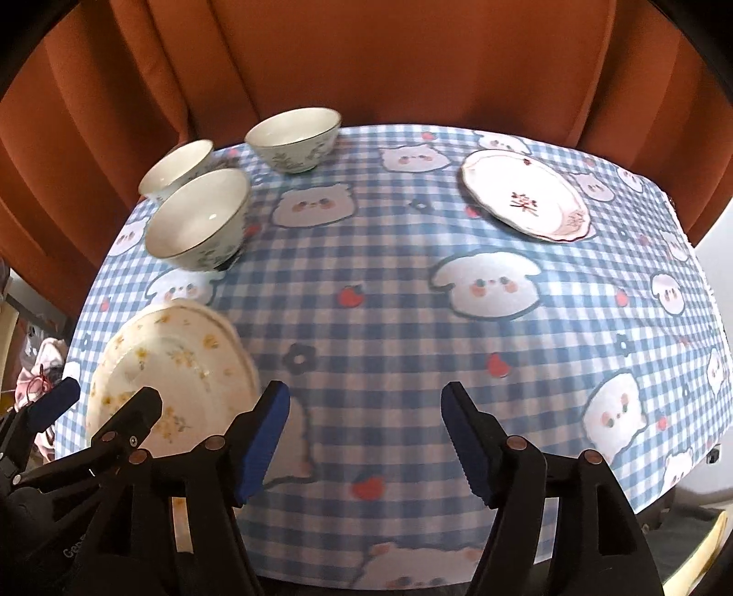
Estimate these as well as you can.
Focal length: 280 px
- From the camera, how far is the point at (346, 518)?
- 17.0 centimeters.
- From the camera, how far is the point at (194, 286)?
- 27.5 centimeters.
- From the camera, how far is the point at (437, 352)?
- 22.8 centimeters.
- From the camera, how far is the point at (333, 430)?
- 20.3 centimeters.
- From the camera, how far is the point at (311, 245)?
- 28.9 centimeters.
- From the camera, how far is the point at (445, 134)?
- 39.3 centimeters.
